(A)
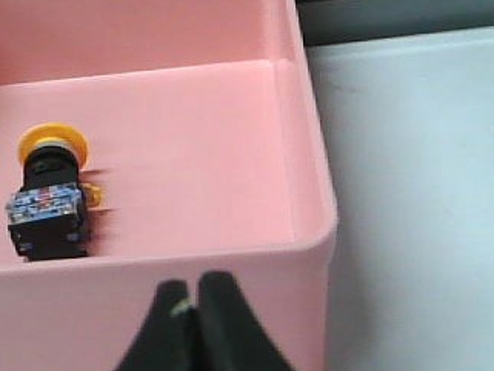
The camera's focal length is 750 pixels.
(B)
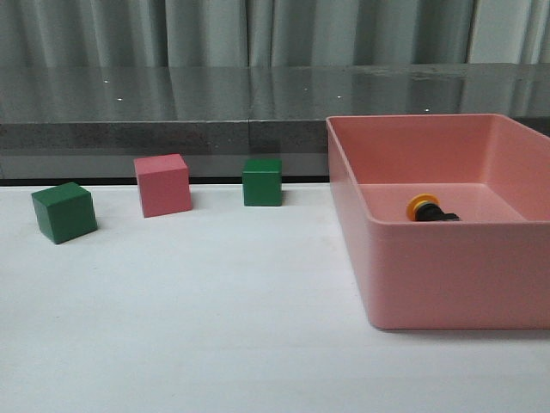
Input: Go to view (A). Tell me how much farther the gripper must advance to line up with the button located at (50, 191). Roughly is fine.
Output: 229 mm
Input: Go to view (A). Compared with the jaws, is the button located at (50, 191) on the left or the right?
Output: left
